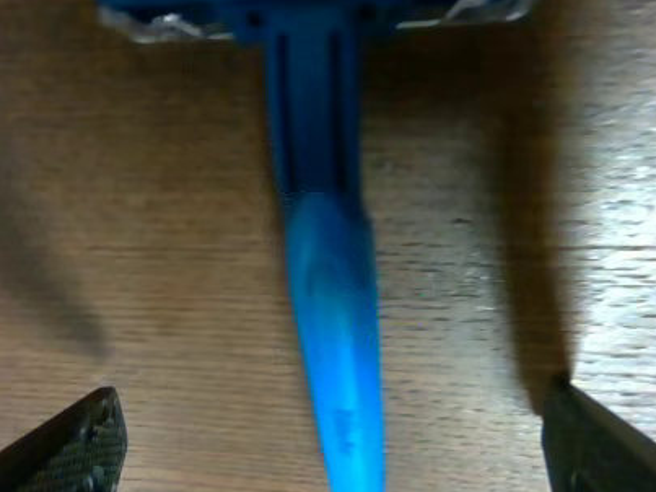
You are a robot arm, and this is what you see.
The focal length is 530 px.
gripper-frame vertical shift to the razor located at [324, 258]: Up: 4.4 centimeters.
the razor located at [324, 258] distance from lens: 5.7 centimeters.
